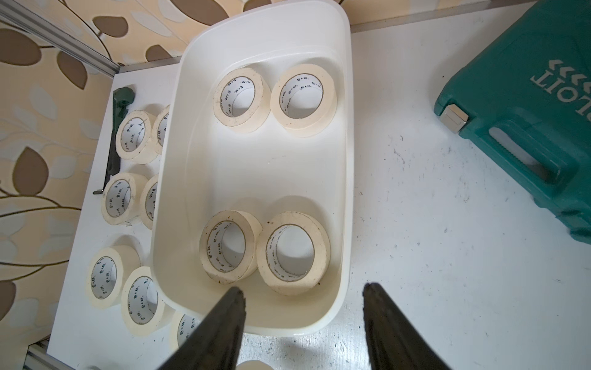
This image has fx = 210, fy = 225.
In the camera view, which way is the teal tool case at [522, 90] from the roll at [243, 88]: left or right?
Right
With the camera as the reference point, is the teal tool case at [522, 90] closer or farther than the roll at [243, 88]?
Closer
